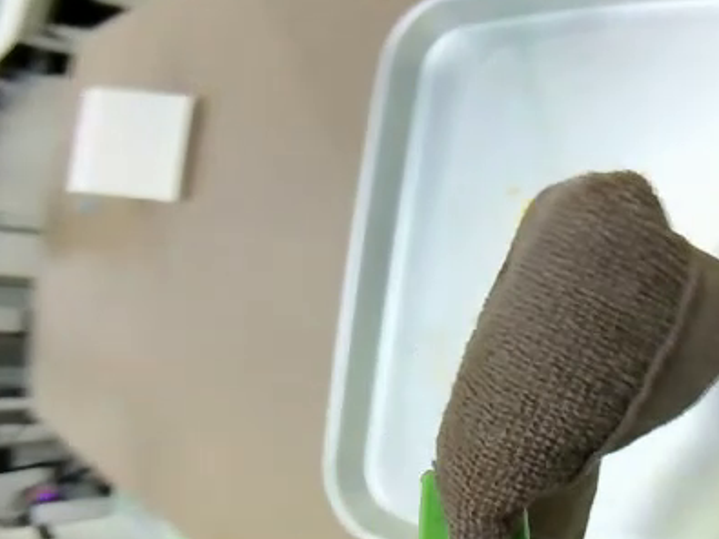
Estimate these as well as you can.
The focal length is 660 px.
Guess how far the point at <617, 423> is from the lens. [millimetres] ~105 millimetres
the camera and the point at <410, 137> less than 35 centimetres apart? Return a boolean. false
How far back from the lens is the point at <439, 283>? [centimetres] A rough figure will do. ~46 centimetres
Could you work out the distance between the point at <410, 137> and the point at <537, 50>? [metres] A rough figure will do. ~0.11 metres
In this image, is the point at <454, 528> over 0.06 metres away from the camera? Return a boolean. true
